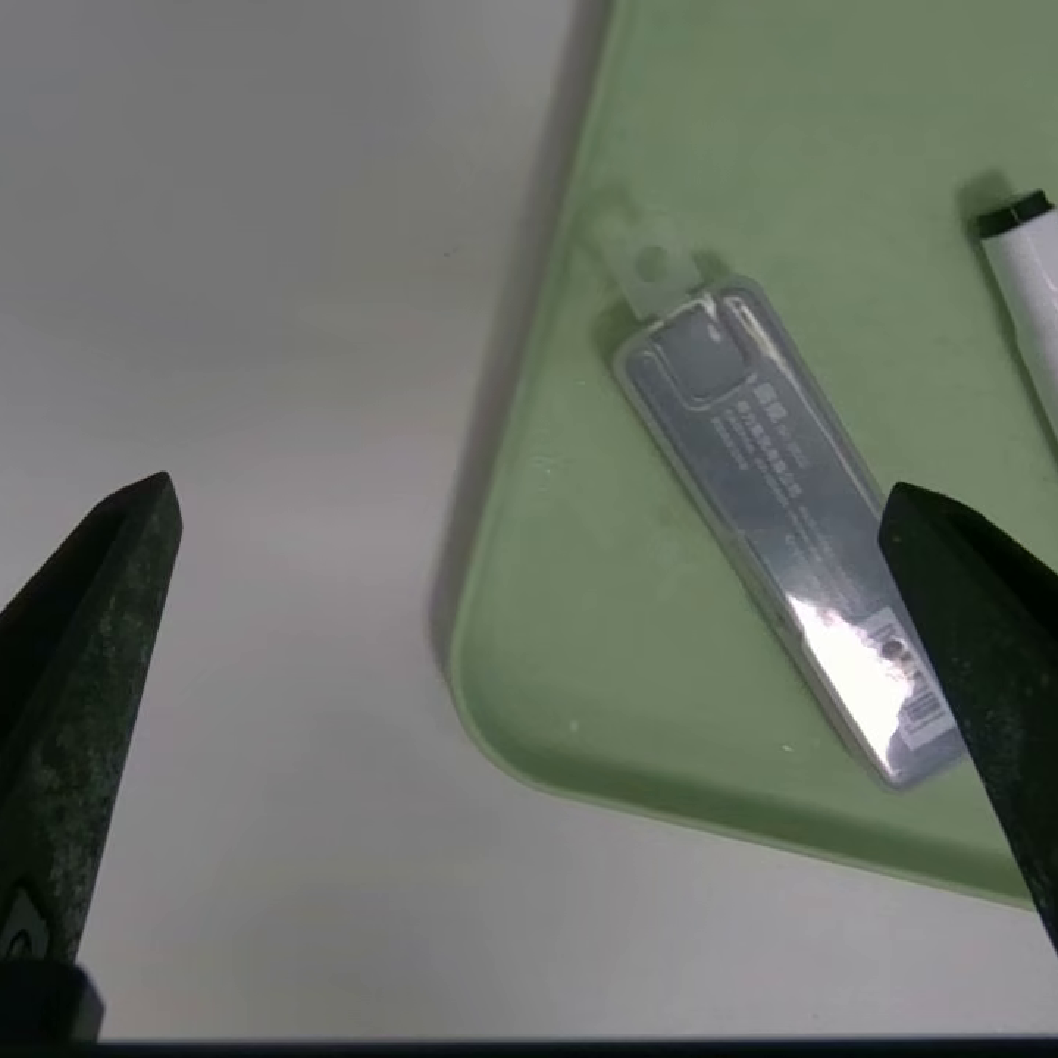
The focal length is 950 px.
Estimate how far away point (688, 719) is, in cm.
23.9
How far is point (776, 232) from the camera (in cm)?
21.8
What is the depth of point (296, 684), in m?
0.242
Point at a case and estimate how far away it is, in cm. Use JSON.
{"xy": [781, 513], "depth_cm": 21.5}
